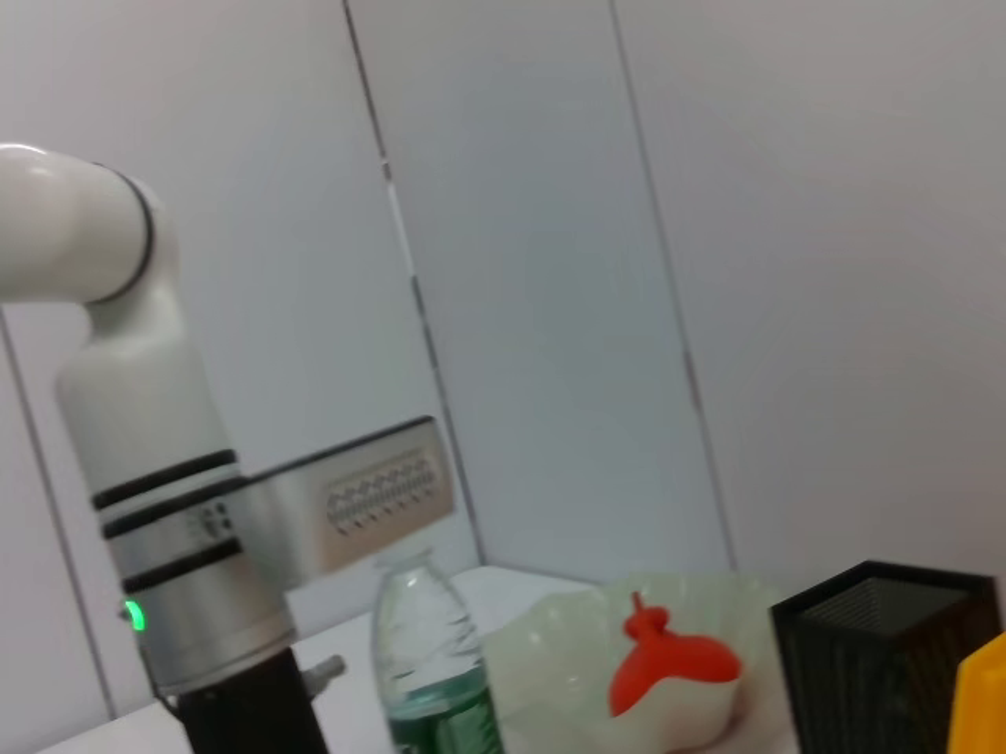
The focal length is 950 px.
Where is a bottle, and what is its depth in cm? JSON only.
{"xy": [428, 651], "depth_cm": 50.6}
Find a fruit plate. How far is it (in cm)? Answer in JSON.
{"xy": [554, 660], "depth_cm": 67.1}
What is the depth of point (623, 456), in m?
0.832
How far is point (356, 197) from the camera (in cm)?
103.5
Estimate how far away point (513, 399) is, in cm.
96.2
